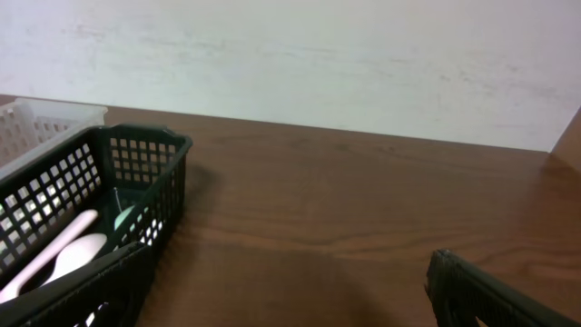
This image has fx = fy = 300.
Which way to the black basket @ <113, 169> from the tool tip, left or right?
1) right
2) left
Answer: 2
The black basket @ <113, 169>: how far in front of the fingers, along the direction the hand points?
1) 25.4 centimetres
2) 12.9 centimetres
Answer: 1
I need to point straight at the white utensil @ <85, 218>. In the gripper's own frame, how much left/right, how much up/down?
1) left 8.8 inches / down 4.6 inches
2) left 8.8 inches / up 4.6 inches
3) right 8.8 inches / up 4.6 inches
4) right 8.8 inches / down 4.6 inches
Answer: 1
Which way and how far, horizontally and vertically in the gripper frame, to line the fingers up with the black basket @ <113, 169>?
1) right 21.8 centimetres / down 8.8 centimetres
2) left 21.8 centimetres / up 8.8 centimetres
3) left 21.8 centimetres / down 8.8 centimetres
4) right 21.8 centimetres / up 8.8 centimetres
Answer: 3
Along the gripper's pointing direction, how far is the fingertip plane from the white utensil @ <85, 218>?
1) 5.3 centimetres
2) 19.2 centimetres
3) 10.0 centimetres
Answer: 2
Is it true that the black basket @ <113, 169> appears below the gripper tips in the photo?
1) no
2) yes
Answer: 1
